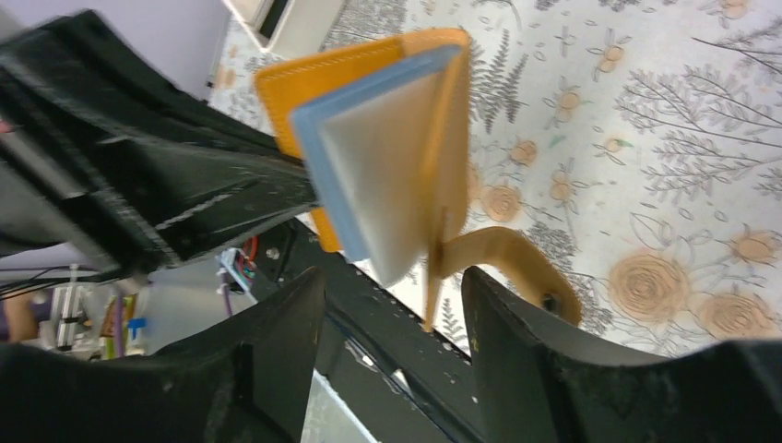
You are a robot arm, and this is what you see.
the wallet near (367, 101) approach depth from the gripper tips (millimetres) = 37
end effector lateral offset to the wallet near (367, 101) (millimetres) = 8 to the left
